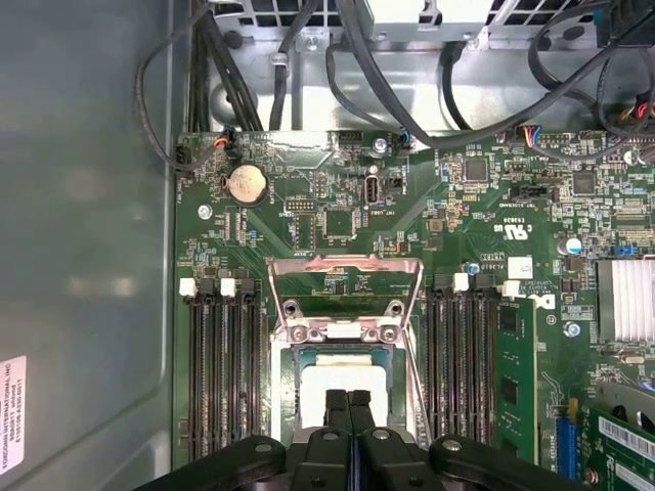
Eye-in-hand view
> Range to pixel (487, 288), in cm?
20.5 cm
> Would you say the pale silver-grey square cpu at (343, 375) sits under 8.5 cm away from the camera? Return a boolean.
false
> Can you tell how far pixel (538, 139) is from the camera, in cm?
21.8 cm
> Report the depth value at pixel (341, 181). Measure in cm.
21.9 cm
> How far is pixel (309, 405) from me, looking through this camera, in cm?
20.5 cm
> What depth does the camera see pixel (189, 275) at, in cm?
21.6 cm
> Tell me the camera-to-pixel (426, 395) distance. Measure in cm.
21.0 cm
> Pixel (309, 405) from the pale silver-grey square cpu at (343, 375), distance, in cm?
2.3 cm
